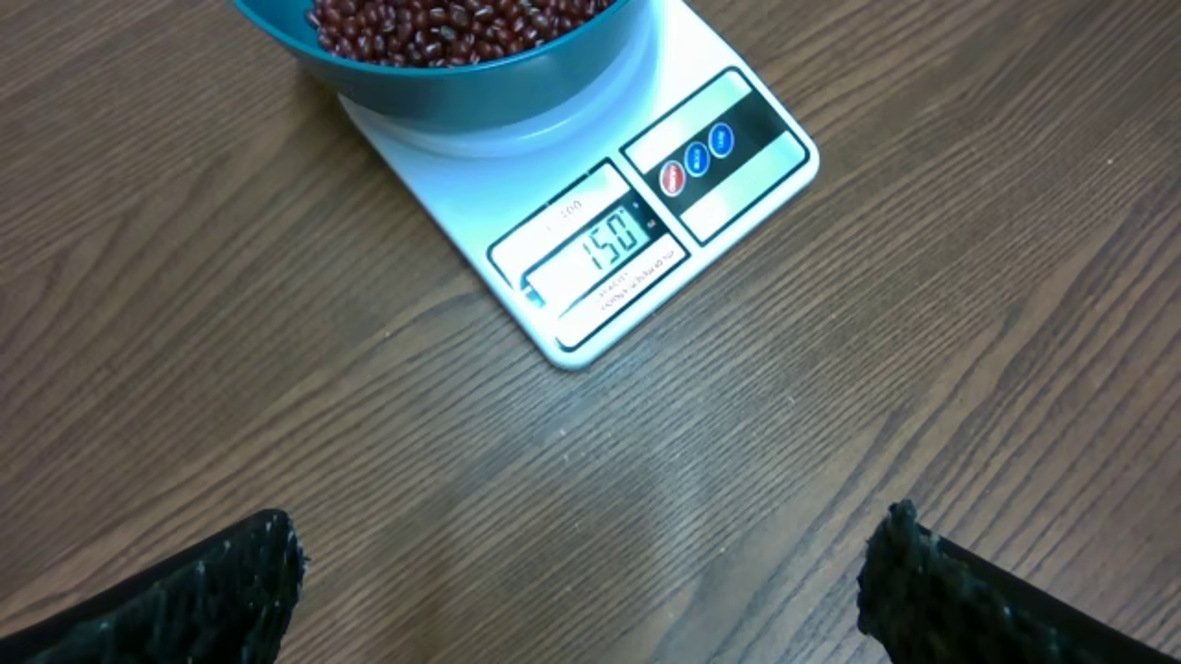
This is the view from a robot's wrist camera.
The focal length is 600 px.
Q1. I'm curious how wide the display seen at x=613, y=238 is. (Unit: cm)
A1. 2.0

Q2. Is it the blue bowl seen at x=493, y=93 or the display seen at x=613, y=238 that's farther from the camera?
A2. display

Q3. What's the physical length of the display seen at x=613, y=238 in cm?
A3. 5.6

